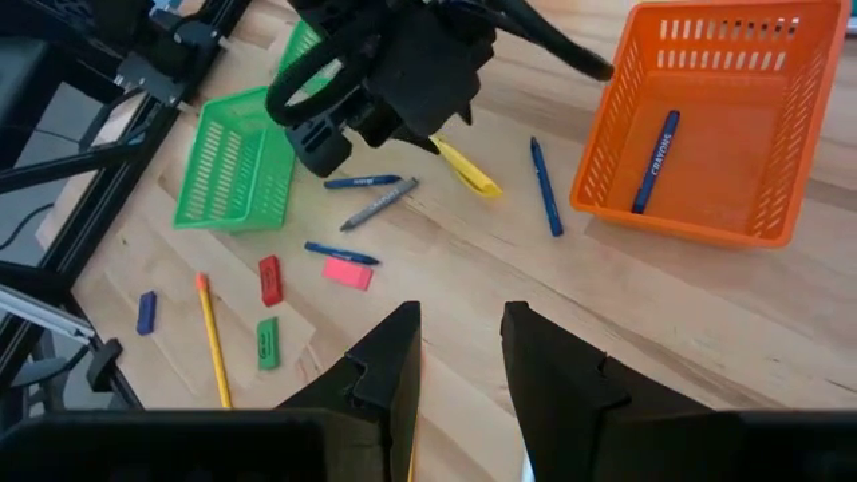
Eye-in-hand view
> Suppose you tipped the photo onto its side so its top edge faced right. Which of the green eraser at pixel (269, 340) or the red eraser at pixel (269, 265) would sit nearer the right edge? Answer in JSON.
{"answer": "the red eraser"}
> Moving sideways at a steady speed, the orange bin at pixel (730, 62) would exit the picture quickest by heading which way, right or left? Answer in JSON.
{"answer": "right"}
